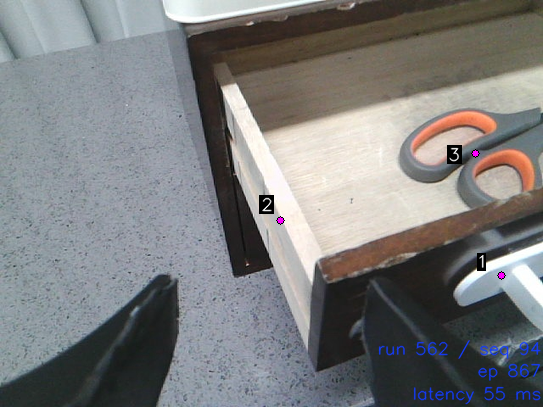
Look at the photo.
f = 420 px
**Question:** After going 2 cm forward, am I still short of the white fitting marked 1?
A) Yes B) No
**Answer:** A)

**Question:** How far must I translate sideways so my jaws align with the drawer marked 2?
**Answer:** 0.5 cm to the right

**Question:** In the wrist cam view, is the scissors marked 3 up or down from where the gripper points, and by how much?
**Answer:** 0.1 cm up

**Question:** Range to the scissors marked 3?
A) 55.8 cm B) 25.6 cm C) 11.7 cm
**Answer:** B)

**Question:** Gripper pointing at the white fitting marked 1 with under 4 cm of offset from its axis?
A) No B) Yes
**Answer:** A)

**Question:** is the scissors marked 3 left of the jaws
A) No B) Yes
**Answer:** A)

